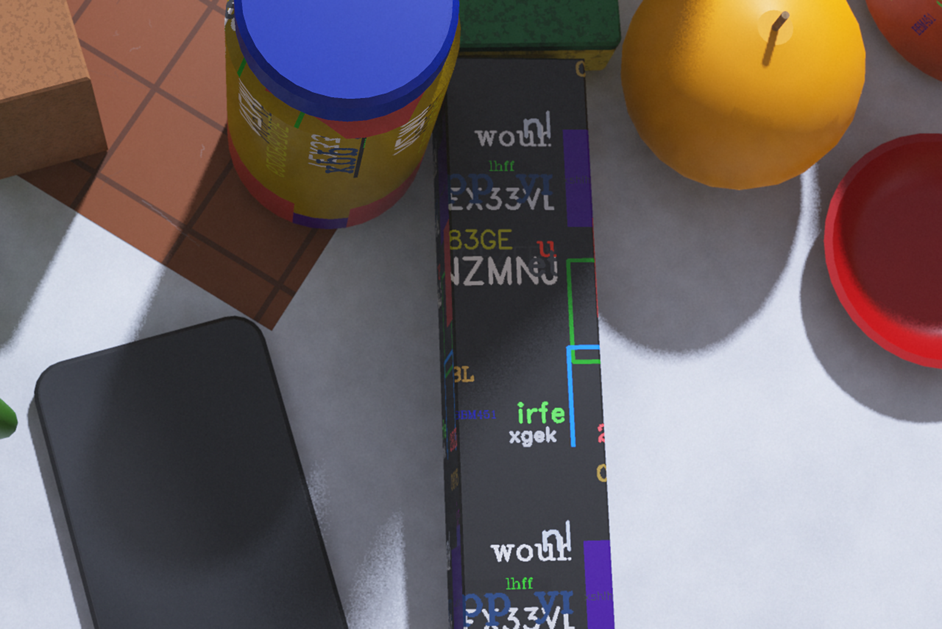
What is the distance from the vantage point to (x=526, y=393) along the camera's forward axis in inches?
20.70

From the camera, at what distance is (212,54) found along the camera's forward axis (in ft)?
1.887

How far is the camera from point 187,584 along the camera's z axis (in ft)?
1.738

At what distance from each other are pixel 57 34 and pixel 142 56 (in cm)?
7.5

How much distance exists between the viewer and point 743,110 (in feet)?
1.724

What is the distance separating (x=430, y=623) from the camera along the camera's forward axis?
0.545 metres

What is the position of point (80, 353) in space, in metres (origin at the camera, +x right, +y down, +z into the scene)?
(-0.126, 0.012, 0.549)

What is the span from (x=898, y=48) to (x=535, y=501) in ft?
0.709

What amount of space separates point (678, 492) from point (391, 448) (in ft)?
0.317

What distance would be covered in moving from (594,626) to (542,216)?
5.07 inches

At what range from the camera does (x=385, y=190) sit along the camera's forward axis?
535 mm

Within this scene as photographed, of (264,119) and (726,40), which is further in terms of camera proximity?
(726,40)

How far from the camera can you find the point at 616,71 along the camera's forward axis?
593 millimetres

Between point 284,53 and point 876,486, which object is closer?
point 284,53

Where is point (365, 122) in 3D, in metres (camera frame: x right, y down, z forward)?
(-0.029, -0.053, 0.466)

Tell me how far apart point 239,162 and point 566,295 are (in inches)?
4.45

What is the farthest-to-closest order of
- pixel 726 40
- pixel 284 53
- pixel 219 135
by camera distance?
pixel 219 135, pixel 726 40, pixel 284 53

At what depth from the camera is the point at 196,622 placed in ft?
1.731

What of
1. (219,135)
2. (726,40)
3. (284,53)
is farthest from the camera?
(219,135)

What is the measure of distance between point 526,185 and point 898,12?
0.152 metres

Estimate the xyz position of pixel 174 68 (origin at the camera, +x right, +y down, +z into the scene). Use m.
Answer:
(-0.100, -0.083, 0.572)

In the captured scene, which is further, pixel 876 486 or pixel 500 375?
pixel 876 486

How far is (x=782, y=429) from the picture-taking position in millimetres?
574
